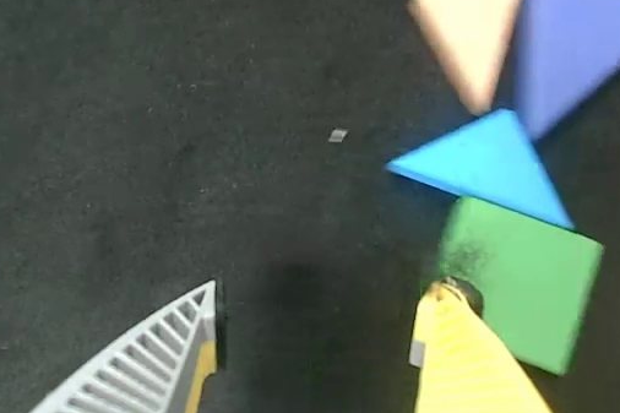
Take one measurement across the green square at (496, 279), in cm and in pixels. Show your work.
Real size: about 3.6 cm
Edges: (440, 261), (584, 309)
Size in the image = sqrt((584 - 440)^2 + (309 - 261)^2) = 152 px
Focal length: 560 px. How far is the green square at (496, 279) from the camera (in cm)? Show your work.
Distance = focal length * real size / size in the image = 560 * 3.6 / 152 = 13.3 cm
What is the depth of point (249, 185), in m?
0.15
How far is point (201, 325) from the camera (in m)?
0.11
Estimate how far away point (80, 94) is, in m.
0.15
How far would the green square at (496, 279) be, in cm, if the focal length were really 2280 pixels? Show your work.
Distance = focal length * real size / size in the image = 2280 * 3.6 / 152 = 54.0 cm
